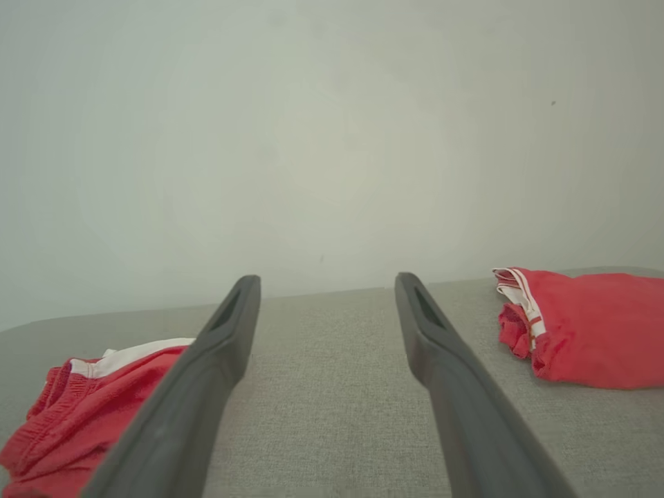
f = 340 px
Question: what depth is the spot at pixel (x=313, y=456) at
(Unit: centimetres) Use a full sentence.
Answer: Along the camera's viewing axis, the spot at pixel (x=313, y=456) is 22.7 cm out.

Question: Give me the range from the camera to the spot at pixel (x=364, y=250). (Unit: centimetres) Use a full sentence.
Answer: Relative to the camera, the spot at pixel (x=364, y=250) sits at a depth of 62.1 cm.

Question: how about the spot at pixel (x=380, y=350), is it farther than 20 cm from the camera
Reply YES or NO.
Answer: YES.

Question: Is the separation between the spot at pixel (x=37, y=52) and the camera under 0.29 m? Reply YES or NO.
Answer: NO.

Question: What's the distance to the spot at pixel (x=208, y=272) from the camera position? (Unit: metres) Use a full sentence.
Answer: In camera coordinates, the spot at pixel (x=208, y=272) has a depth of 0.680 m.

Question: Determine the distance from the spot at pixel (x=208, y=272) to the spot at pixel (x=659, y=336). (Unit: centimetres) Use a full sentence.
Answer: Measured in 3D, the distance from the spot at pixel (x=208, y=272) to the spot at pixel (x=659, y=336) is 66.6 cm.

